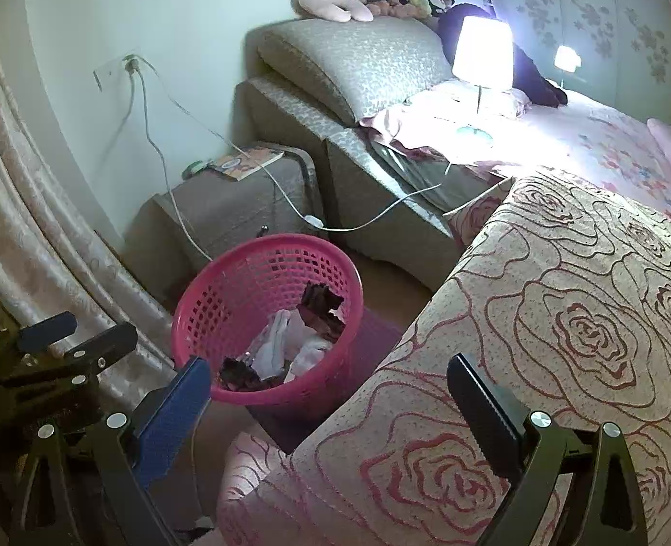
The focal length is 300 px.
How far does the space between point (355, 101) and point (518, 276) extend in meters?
0.824

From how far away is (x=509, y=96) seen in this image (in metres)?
0.831

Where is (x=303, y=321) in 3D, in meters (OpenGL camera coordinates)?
(-0.033, -0.050, -0.301)

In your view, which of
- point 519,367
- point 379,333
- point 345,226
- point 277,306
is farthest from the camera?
point 345,226

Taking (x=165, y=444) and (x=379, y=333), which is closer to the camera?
(x=165, y=444)

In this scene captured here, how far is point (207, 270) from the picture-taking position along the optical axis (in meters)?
0.335

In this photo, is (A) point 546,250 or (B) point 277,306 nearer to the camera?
(A) point 546,250

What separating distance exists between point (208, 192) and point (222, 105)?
0.397 m

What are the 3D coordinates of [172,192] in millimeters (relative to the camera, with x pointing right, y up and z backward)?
(-542, 270, -855)

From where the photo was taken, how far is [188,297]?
12.36 inches

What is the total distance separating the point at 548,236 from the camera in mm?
204

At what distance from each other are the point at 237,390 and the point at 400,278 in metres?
0.786

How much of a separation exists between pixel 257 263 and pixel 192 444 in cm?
69.5

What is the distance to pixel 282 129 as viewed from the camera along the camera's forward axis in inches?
35.98

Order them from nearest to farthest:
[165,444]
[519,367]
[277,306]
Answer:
[165,444] → [519,367] → [277,306]

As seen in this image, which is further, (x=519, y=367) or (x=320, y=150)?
(x=320, y=150)

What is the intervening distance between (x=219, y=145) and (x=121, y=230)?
47.7cm

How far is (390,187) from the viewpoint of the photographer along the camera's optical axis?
77.5cm

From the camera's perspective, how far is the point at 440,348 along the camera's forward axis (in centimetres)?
15.9

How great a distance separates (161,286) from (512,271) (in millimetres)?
1178

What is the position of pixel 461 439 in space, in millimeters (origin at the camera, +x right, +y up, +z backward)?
(64, -83, -123)

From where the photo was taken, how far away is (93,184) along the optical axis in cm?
69.3

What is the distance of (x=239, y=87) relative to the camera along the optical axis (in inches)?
35.67
